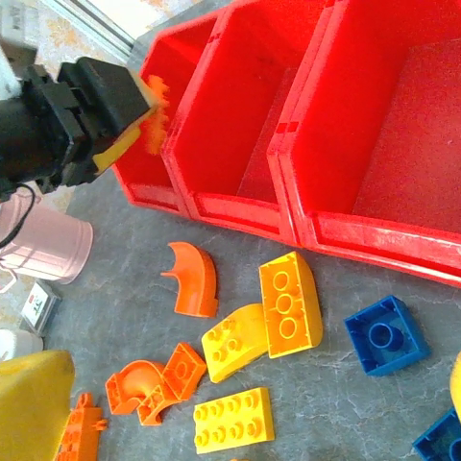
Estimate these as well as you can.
Would shifting the blue brick at (x=387, y=338) a little to the left in the picture bring it closer to the yellow brick at (x=237, y=420) there?
[A] no [B] yes
-> B
Which side edge of the image does the orange block at (x=184, y=370) fail to be nearer to than the blue brick at (x=387, y=338), left or right?
[A] left [B] right
-> B
If the photo were a map with north at the top, would the yellow brick at (x=237, y=420) be north of the blue brick at (x=387, y=338)?
[A] yes [B] no
-> B
